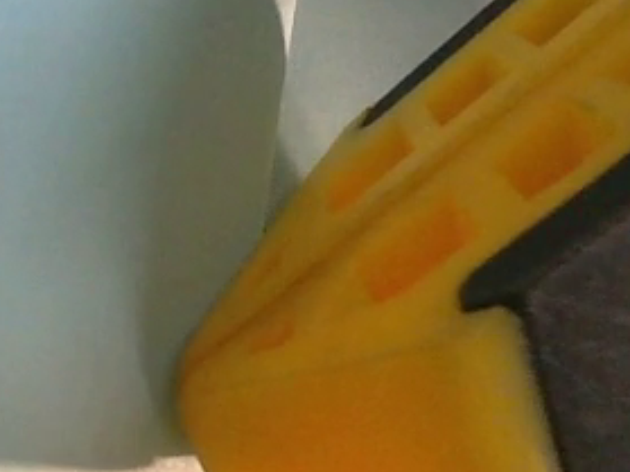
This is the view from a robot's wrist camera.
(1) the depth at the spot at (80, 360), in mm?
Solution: ~82 millimeters
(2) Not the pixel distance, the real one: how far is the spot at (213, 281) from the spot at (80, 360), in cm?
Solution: ~1.7 centimeters
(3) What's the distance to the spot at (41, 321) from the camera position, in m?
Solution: ~0.080 meters
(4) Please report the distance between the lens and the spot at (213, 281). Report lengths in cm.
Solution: ~9.3 centimeters
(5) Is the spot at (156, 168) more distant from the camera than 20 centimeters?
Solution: no
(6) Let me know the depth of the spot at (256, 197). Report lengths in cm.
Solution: ~9.7 centimeters
